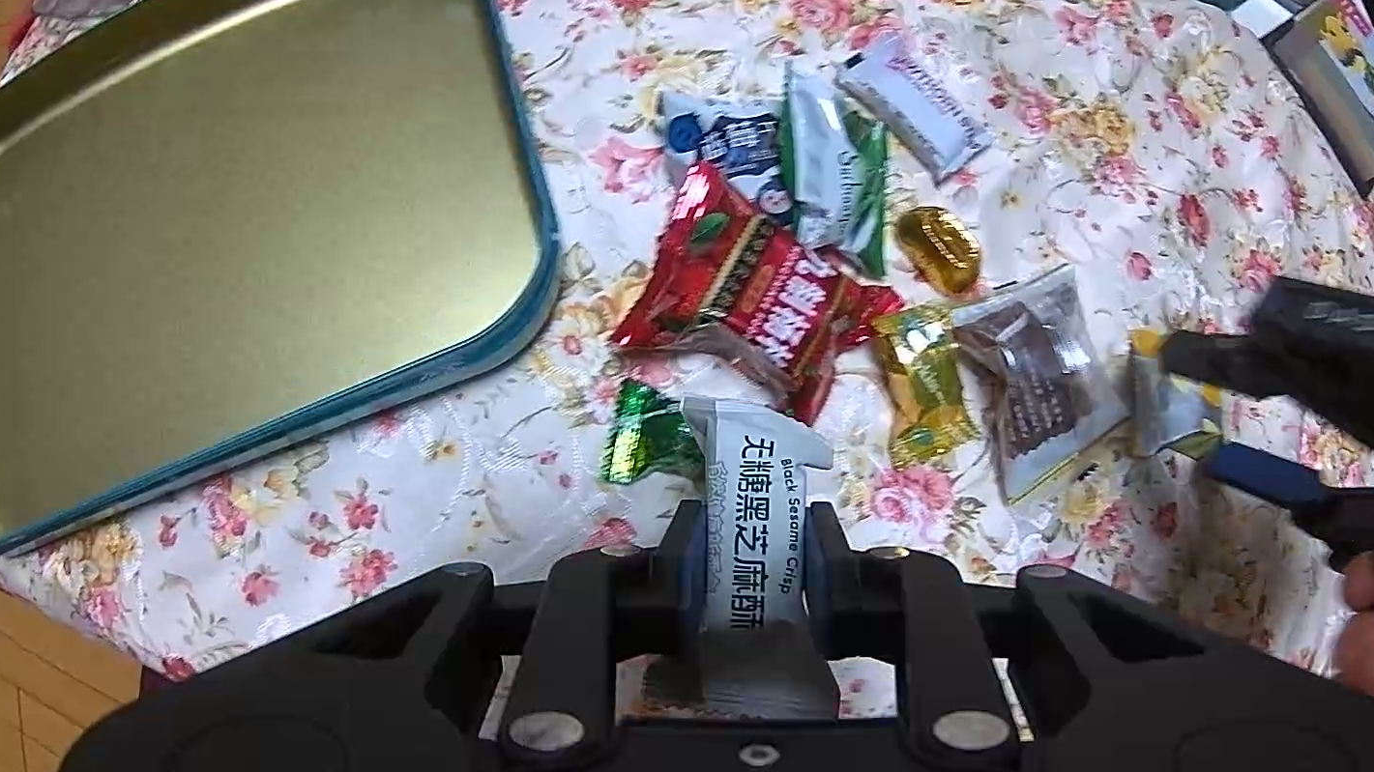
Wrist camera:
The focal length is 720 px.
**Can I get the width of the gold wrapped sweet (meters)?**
About 0.024 meters.

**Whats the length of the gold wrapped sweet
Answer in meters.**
Roughly 0.036 meters at its longest.

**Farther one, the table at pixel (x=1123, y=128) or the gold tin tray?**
It's the table.

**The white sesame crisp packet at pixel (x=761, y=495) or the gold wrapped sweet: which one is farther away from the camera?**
I'd go with the gold wrapped sweet.

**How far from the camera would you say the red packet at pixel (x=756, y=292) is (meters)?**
0.211 meters or so.

